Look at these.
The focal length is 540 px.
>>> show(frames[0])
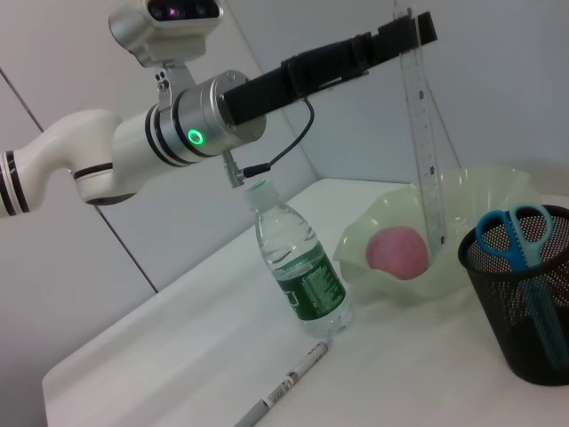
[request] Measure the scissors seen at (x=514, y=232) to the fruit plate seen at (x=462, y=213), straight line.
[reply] 23.3 cm
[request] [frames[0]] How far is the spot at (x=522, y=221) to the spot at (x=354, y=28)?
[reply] 40.3 cm
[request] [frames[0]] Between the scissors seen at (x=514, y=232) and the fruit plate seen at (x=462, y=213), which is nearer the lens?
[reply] the scissors
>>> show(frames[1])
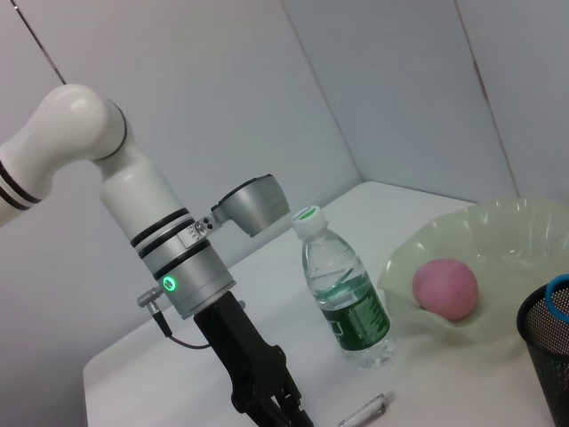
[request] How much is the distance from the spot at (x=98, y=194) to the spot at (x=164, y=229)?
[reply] 46.1 cm
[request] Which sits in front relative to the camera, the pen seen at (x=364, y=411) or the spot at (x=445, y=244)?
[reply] the pen seen at (x=364, y=411)
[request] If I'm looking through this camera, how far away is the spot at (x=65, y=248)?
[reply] 85.5 cm
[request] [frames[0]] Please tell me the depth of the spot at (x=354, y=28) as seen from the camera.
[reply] 70.8 cm
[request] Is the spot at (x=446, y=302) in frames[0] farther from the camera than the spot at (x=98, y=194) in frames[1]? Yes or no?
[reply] no
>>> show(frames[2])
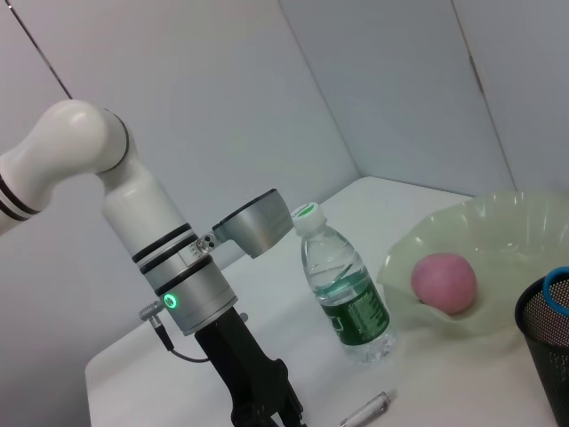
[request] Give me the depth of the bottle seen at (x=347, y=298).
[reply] 52.8 cm
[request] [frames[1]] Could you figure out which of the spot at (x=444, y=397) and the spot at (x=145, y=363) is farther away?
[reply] the spot at (x=145, y=363)
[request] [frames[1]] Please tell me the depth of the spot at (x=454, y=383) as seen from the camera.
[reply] 49.3 cm
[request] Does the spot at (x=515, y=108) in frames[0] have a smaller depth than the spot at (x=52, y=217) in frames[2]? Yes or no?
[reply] yes
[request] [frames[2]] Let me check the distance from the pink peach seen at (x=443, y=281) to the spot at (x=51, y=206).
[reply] 60.5 cm
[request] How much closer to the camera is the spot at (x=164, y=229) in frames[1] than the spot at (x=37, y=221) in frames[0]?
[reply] 39.7 cm
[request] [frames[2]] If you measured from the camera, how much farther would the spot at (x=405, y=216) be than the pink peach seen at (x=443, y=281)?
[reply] 26.6 cm
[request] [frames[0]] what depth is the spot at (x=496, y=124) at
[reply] 60.8 cm
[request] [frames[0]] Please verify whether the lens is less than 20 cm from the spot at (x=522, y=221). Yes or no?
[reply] no
